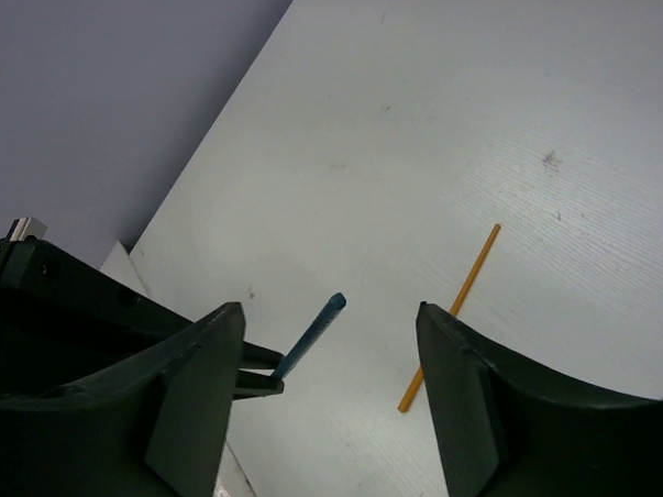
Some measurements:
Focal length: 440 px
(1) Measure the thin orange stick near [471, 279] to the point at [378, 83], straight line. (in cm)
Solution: Close to 26.7 cm.
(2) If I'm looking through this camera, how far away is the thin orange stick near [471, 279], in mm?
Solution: It's 384 mm away.
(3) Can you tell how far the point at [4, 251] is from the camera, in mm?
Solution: I'd say 166 mm.
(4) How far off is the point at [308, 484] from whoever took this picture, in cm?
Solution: The depth is 42.1 cm.
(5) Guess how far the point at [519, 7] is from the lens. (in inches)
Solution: Depth: 17.0 in.
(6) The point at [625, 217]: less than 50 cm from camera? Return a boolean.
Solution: True
